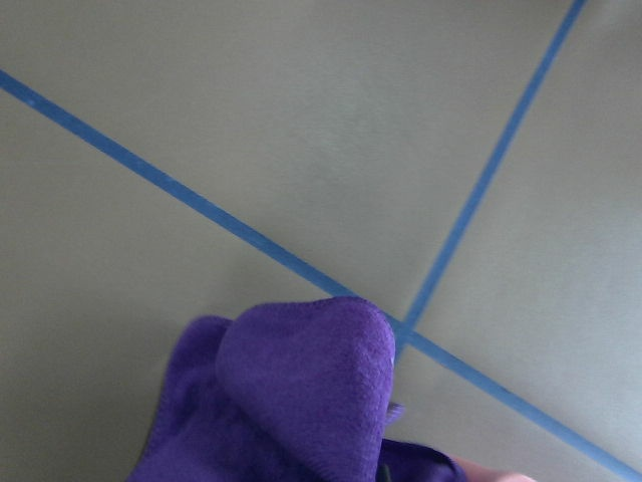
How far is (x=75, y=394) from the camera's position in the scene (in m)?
0.272

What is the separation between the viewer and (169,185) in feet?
1.009

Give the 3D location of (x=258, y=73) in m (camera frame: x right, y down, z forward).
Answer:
(-0.046, -0.120, 0.337)

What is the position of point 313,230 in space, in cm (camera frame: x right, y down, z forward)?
(-0.6, -0.6, 32.7)

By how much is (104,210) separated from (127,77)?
0.093m

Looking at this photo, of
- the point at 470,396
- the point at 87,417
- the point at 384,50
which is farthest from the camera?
the point at 384,50

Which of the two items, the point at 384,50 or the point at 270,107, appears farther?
the point at 384,50

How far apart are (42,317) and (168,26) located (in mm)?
211

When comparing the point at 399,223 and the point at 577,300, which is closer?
the point at 399,223

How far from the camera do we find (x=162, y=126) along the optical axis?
1.030ft

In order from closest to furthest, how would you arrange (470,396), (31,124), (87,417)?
(87,417) → (31,124) → (470,396)

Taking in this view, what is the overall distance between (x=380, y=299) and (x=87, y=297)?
190 mm

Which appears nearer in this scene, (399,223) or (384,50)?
(399,223)

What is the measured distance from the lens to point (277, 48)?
344 millimetres

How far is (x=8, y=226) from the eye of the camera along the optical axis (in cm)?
27.9

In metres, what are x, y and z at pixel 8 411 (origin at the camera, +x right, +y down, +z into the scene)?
(-0.178, 0.098, 0.262)

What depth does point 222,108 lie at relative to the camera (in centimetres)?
32.6

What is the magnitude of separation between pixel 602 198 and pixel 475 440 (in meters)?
0.227

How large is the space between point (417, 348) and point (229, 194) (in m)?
0.171

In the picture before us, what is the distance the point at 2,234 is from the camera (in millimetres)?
278

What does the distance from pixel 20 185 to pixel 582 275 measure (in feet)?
1.343

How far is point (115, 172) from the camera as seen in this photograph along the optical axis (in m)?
0.301

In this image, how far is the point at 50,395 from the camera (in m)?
0.269
